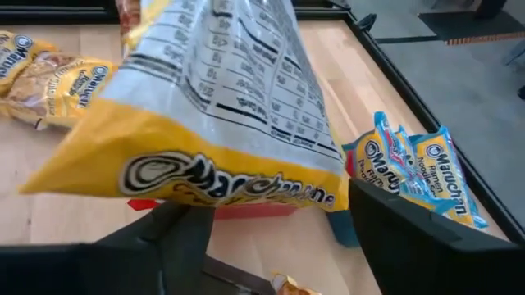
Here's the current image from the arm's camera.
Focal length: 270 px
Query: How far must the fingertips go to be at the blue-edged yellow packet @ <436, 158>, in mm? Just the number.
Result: 330
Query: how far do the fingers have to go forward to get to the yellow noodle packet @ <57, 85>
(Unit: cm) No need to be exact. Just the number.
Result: 26
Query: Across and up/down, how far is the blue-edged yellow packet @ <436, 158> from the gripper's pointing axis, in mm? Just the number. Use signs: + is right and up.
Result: (224, -82)
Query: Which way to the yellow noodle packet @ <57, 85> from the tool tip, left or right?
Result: left
